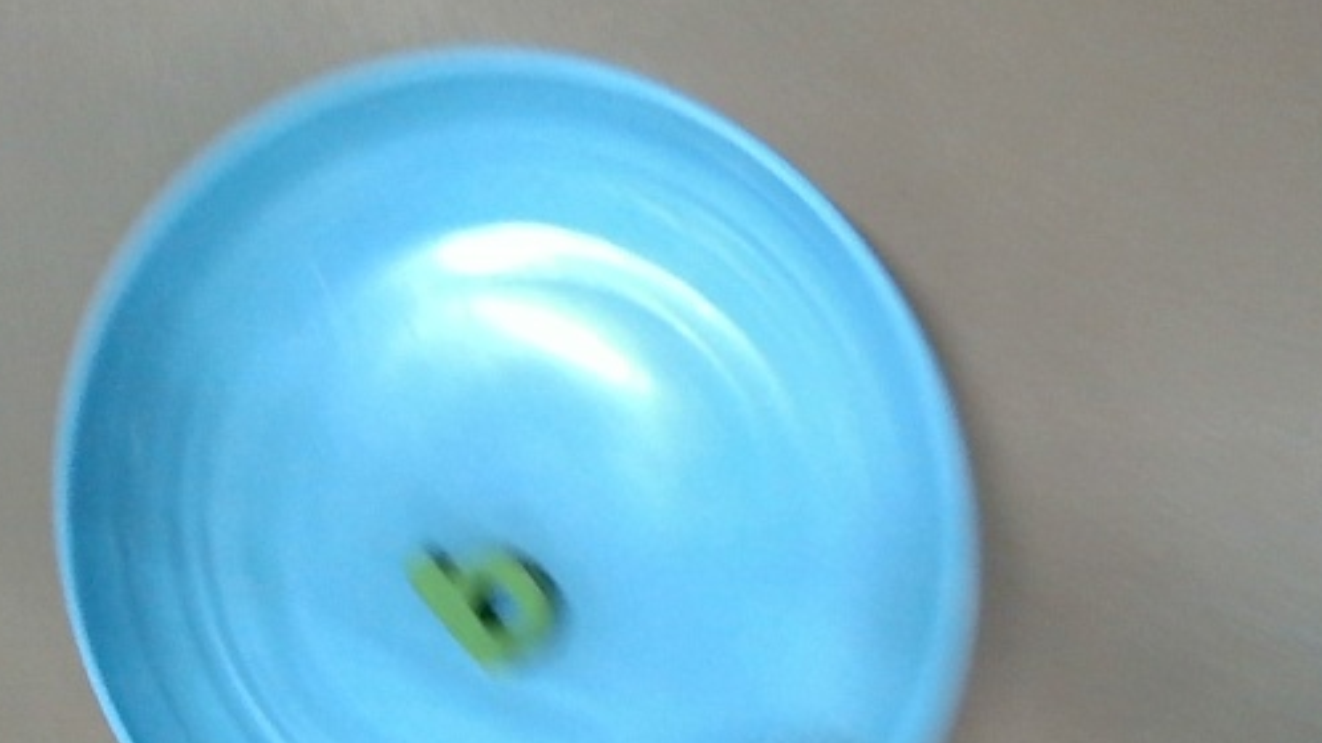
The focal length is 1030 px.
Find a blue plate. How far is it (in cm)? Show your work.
Position in the image: (489, 327)
Edge pixels: (59, 533), (960, 441)
Size in the image = √((960 − 59)² + (533 − 441)²) = 906 px
Physical size ≈ 19.5 cm
Distance = focal length × physical size ÷ size in the image = 1030 × 19.5 ÷ 906 = 22.2 cm
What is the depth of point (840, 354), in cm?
20.5
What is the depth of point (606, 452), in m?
0.225
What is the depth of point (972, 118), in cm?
21.1
